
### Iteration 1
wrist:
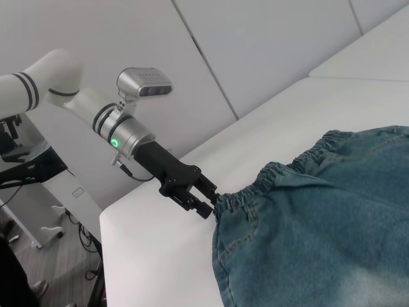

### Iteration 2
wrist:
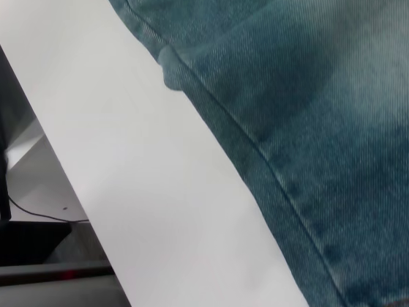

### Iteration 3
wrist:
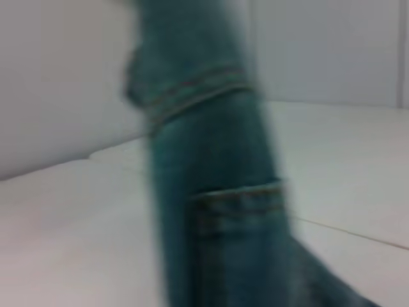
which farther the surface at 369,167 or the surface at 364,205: surface at 369,167
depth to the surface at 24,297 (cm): 34.8
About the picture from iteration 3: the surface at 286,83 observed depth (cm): 102.2
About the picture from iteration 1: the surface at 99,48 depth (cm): 82.9
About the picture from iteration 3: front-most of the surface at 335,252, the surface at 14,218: surface at 335,252
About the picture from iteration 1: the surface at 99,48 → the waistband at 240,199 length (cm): 48.8
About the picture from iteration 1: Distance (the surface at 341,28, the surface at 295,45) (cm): 13.2
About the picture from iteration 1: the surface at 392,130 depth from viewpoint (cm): 52.3
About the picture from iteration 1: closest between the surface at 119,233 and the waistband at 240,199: waistband at 240,199
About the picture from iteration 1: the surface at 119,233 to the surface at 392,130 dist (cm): 50.8
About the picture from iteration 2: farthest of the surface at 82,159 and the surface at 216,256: surface at 82,159
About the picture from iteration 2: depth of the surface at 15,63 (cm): 38.0
